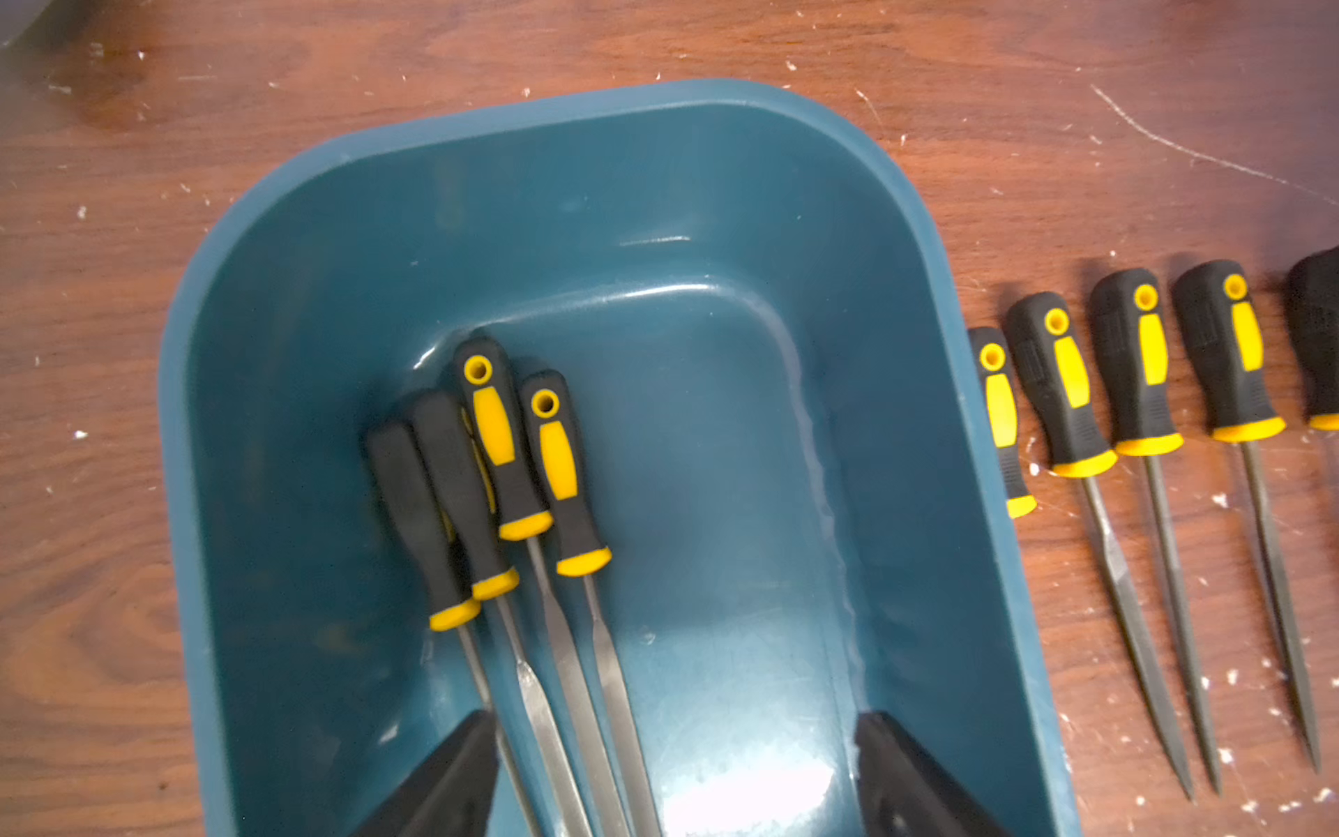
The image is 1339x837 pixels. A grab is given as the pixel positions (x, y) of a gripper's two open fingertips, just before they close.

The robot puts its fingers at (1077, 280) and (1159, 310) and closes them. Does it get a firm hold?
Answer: Yes

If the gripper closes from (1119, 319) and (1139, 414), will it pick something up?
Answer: No

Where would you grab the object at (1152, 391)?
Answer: [[1097, 252], [1161, 485]]

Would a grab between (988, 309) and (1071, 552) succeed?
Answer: No

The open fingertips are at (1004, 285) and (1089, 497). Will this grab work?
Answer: Yes

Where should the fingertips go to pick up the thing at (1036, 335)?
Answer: [[996, 289], [1106, 488]]

